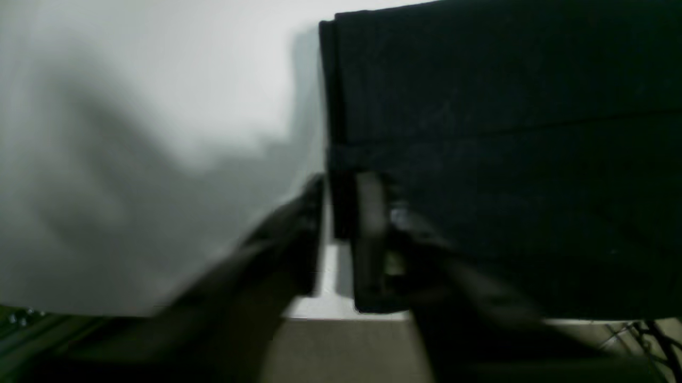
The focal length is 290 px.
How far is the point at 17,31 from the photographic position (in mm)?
214

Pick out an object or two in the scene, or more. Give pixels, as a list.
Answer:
- bare white table (160,106)
- T-shirt (506,133)

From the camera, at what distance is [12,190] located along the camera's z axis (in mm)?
233

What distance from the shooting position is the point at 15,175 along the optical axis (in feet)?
0.760

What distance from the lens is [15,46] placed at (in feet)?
0.710
